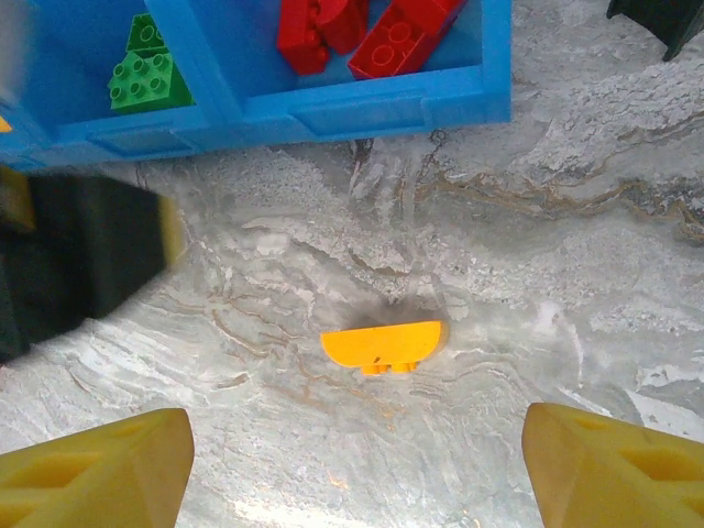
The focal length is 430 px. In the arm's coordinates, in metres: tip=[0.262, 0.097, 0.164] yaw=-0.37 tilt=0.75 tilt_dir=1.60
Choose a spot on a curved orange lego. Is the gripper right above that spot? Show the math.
Curved orange lego: pixel (383, 343)
Going straight down, the gripper lands at: (453, 389)
Gap right in the image: about -0.029 m
Gap up in the image: about 0.024 m
Image right, in the arm's axes = (cos(yaw), sin(yaw)) = (cos(-0.37), sin(-0.37)) = (0.932, -0.362)
Image up, in the arm's axes = (-sin(yaw), cos(yaw)) = (0.362, 0.932)
Move = gap right * image right + gap up * image up = -0.029 * (0.932, -0.362) + 0.024 * (0.362, 0.932) = (-0.018, 0.033) m
New position = tip + move = (0.262, 0.097) + (-0.018, 0.033) = (0.244, 0.130) m
Distance to move = sqrt((-0.018)^2 + 0.033^2) = 0.038 m
Lined up (within 0.02 m)? 0.038 >= 0.02, so no
